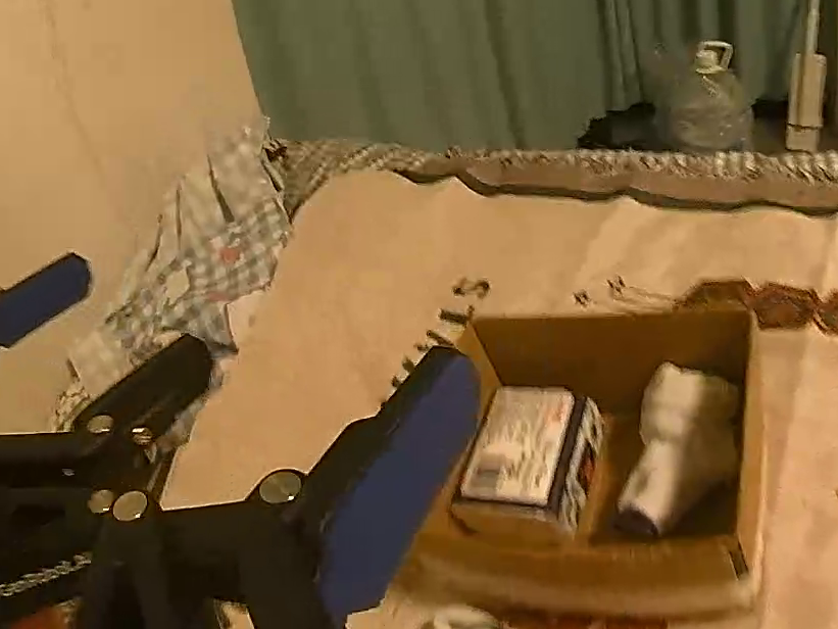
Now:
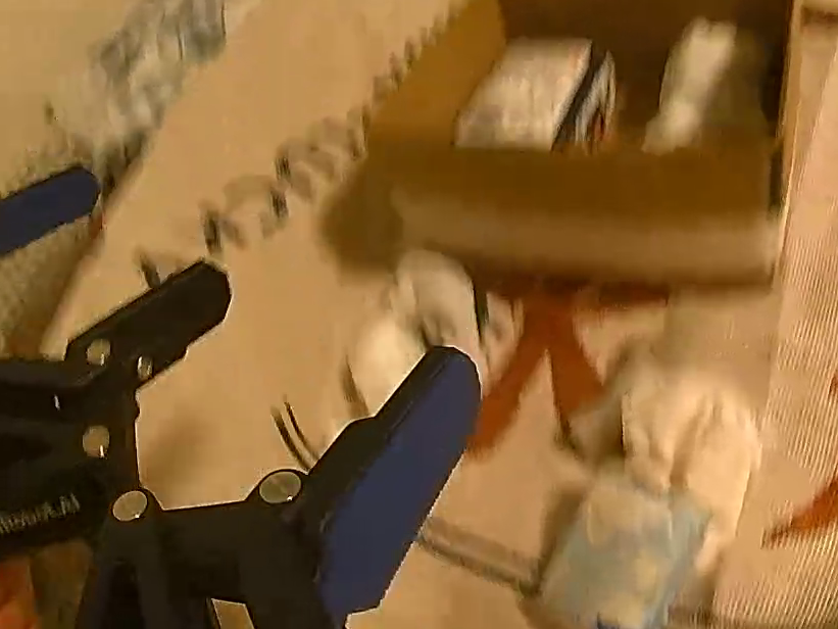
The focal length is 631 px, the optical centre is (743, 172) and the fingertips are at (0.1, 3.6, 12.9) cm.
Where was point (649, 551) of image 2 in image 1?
out of view
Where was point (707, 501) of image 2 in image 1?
out of view
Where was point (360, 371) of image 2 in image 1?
out of view
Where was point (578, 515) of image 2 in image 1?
out of view
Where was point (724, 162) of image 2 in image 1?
[691, 560]
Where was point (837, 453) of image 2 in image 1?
out of view
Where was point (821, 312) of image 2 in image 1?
out of view
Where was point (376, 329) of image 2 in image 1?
out of view
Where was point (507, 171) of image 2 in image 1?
[514, 558]
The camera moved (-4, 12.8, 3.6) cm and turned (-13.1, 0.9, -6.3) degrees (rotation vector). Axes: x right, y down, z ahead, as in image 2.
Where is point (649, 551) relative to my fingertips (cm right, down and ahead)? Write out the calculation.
Same point in image 1: out of view, so can't triangulate
Estimated depth ≈ 20.2 cm
Right of the camera ≈ -3.5 cm
Down from the camera ≈ 14.1 cm
From the fingertips = (right, down, depth) - fingertips = (-3.5, 14.1, 20.2) - (0.1, 3.6, 12.9) = (-3.6, 10.5, 7.3) cm
Between the fingers? no
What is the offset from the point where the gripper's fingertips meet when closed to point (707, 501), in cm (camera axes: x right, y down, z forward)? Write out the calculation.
Same point in image 1: out of view, so can't triangulate
Estimated depth ≈ 22.9 cm
Right of the camera ≈ -1.4 cm
Down from the camera ≈ 13.3 cm
From the fingertips = (right, down, depth) - fingertips = (-1.4, 13.3, 22.9) - (0.1, 3.6, 12.9) = (-1.5, 9.7, 10.0) cm
Between the fingers? no
